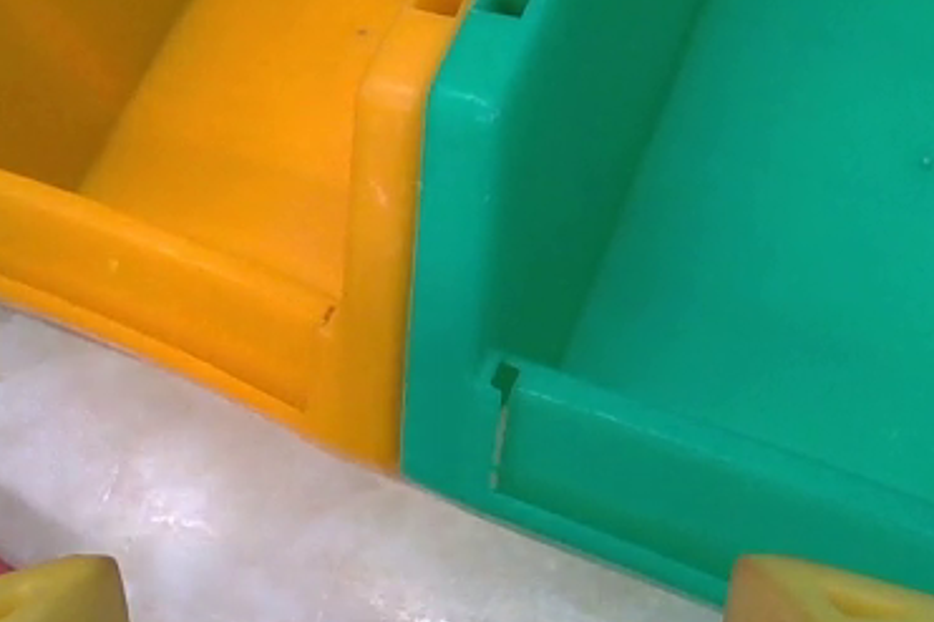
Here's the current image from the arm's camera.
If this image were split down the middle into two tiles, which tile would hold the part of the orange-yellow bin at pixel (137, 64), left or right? left
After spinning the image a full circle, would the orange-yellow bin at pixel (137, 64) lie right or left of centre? left
